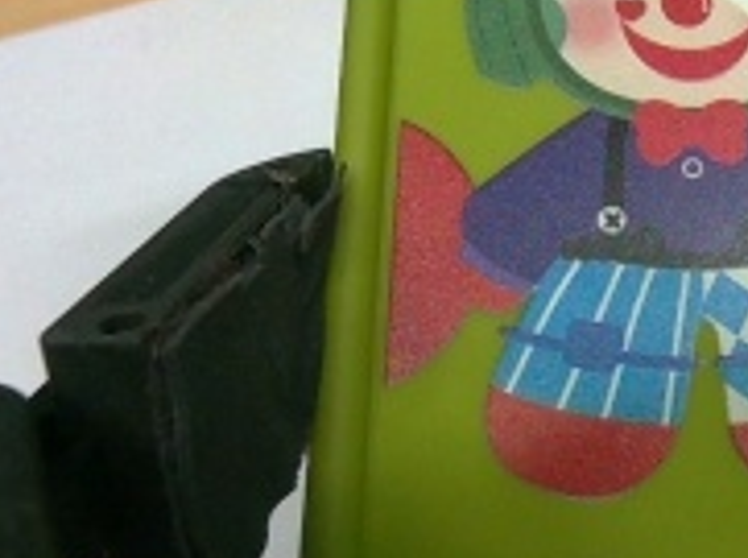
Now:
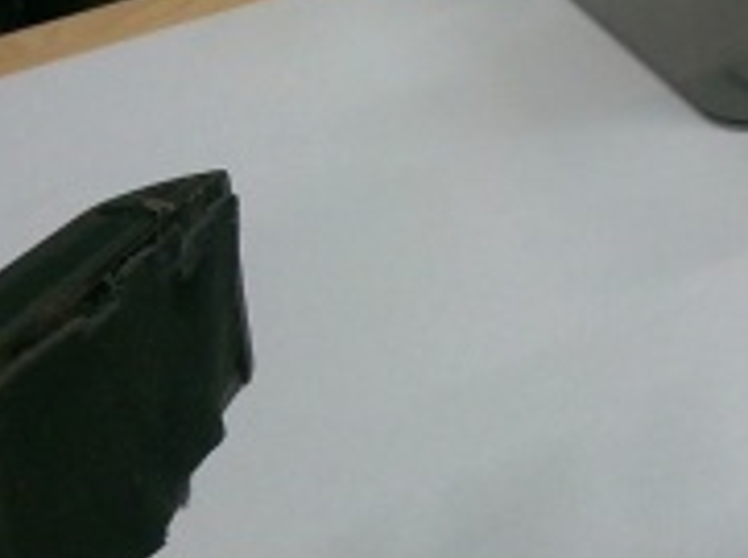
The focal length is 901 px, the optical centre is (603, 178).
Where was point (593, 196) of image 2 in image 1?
hidden
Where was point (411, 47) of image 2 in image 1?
hidden
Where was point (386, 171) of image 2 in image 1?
hidden
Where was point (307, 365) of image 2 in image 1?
hidden
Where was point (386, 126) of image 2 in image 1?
hidden
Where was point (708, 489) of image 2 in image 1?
out of view
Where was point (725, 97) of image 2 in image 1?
hidden
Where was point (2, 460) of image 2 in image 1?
on the gripper
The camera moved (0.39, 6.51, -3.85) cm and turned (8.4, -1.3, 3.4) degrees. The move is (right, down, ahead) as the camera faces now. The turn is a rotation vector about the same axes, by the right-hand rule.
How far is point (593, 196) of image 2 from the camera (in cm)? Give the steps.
Same point in image 1: hidden, so can't triangulate
Depth by eye ~ 27.2 cm
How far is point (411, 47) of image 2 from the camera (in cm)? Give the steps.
Same point in image 1: hidden, so can't triangulate
Depth by eye ~ 35.5 cm
